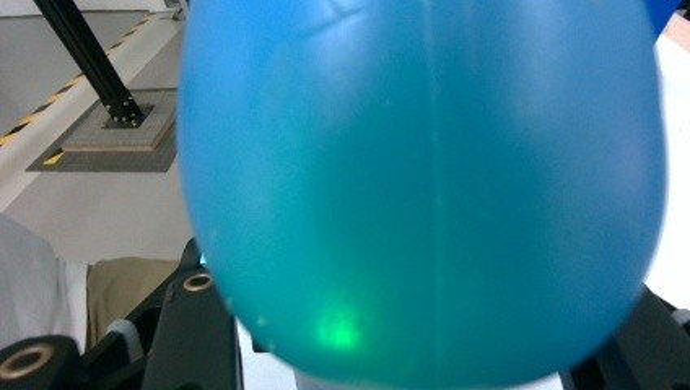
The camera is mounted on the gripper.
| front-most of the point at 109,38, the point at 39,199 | The point at 39,199. |
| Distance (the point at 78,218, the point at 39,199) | 0.2 m. |
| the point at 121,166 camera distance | 1.4 m. |
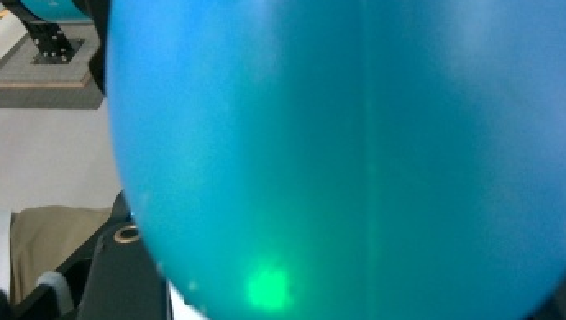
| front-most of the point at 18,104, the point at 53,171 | The point at 53,171. |
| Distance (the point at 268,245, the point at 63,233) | 0.4 m. |
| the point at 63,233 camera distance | 0.4 m. |
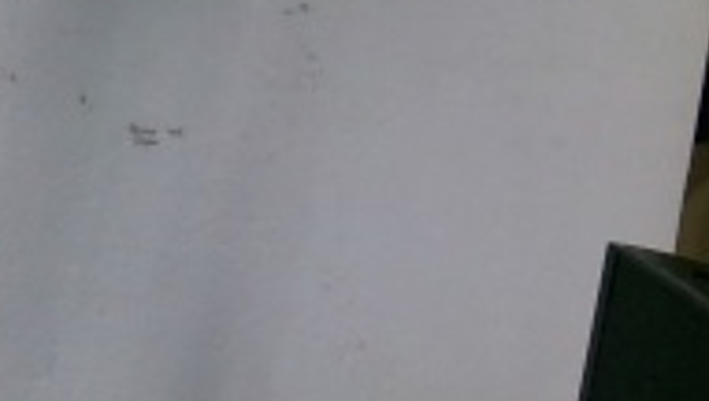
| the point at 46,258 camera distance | 0.2 m. |
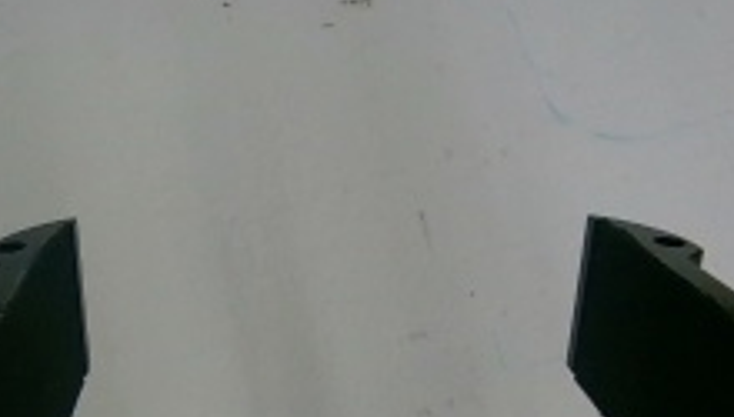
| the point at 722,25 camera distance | 0.3 m. |
